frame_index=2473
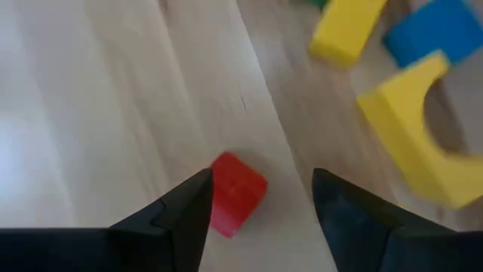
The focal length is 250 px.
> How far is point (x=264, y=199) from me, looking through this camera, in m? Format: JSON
{"value_m": 0.139}
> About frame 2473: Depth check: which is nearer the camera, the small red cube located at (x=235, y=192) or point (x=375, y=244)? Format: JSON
{"value": "point (x=375, y=244)"}
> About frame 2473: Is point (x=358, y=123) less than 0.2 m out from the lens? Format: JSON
{"value": true}
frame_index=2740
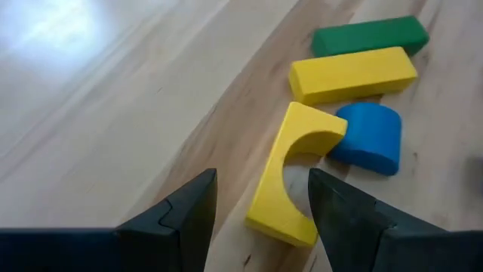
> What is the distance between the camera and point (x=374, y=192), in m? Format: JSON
{"value_m": 0.137}
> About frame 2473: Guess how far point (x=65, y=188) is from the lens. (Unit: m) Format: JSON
{"value_m": 0.151}
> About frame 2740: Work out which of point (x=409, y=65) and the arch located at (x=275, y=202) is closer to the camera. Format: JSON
{"value": "arch located at (x=275, y=202)"}
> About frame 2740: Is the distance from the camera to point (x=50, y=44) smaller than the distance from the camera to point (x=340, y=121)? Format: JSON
{"value": false}
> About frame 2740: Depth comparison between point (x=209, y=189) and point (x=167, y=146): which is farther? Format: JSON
{"value": "point (x=167, y=146)"}
